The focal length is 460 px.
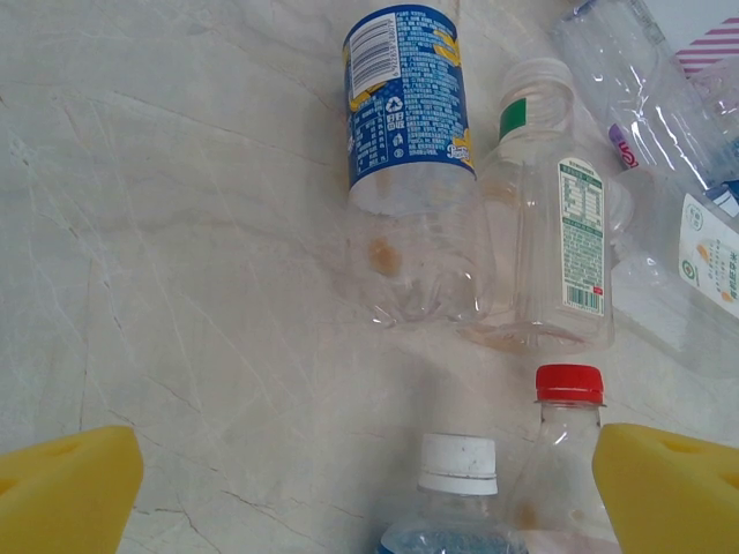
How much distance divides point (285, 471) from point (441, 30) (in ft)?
0.66

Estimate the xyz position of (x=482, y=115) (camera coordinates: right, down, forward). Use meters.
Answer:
(0.075, -0.103, 0.285)

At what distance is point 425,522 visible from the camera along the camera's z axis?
6.88 inches

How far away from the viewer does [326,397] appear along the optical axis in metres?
0.20

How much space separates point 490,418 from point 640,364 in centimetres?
13.0

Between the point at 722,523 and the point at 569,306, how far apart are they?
144 millimetres

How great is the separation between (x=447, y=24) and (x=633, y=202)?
0.14m

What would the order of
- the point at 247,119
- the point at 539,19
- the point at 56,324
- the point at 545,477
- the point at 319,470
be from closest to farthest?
the point at 56,324, the point at 319,470, the point at 247,119, the point at 545,477, the point at 539,19

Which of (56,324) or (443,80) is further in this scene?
(443,80)

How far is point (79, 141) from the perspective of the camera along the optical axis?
0.601 feet

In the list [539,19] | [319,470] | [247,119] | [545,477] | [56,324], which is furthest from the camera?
[539,19]

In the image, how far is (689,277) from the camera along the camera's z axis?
24.9 centimetres

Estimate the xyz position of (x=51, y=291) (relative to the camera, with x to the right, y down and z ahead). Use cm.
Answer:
(-11.6, 0.5, 16.8)

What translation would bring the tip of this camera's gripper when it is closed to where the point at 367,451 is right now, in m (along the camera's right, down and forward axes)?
(0.001, 0.043, 0.111)

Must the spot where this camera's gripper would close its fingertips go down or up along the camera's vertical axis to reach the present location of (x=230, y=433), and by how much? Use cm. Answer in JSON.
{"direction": "down", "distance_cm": 2.7}

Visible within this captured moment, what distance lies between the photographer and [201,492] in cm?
17.3

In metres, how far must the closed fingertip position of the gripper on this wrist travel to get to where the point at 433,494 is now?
0.10

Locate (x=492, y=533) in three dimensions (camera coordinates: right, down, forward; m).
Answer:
(0.048, 0.094, 0.166)

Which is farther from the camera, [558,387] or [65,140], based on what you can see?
[558,387]

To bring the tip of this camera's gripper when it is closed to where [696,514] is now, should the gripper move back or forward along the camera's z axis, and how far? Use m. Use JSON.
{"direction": "back", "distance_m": 0.027}

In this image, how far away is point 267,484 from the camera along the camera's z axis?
0.602 feet

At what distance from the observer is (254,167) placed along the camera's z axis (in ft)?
0.70

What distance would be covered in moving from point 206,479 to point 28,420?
0.214 feet

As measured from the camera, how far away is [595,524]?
0.804 ft

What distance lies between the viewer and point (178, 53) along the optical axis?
209mm

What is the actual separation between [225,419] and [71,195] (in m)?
0.11

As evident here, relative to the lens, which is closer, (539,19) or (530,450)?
(530,450)
